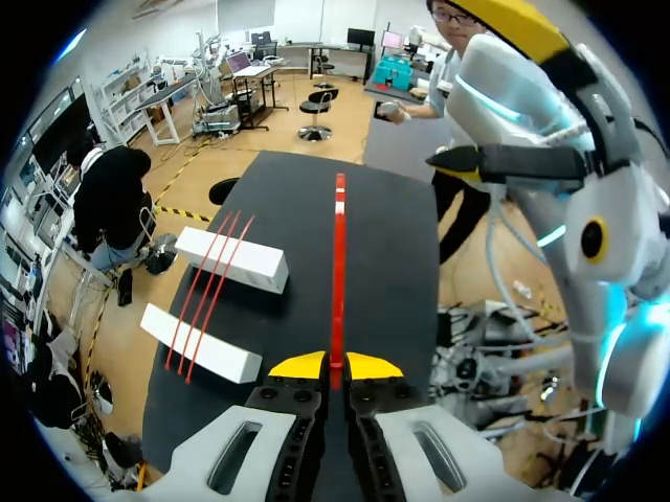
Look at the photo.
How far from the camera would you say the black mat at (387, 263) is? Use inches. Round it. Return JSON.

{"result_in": 23}

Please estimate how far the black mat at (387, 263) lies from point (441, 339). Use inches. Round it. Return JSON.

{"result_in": 33}

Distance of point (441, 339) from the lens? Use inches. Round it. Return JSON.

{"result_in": 44}

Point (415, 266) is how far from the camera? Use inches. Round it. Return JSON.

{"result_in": 23}

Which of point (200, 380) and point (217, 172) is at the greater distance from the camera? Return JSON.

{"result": "point (217, 172)"}

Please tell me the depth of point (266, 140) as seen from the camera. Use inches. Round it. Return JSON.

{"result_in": 81}

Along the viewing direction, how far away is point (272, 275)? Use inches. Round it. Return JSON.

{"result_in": 17}

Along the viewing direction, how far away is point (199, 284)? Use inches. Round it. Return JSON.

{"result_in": 20}

